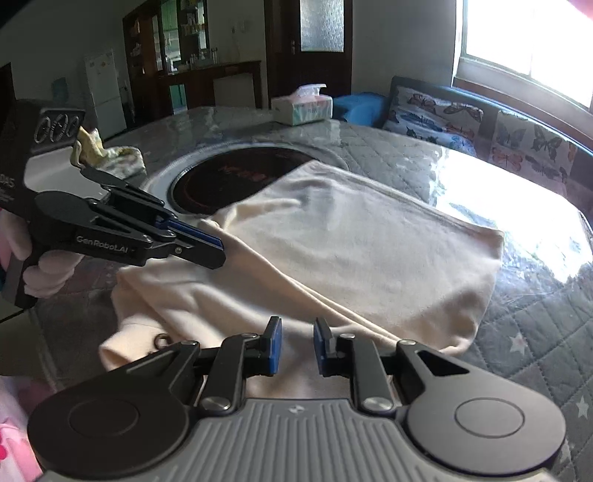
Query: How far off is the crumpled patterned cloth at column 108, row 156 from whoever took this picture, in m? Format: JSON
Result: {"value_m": 0.476}
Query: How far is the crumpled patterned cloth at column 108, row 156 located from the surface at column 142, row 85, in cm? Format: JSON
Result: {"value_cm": 428.2}
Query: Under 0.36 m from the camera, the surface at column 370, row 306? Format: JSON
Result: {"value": true}
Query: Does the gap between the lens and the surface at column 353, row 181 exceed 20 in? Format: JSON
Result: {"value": false}
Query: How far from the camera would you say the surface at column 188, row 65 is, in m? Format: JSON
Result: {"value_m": 2.069}
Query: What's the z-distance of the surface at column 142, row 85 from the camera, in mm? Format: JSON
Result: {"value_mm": 3262}
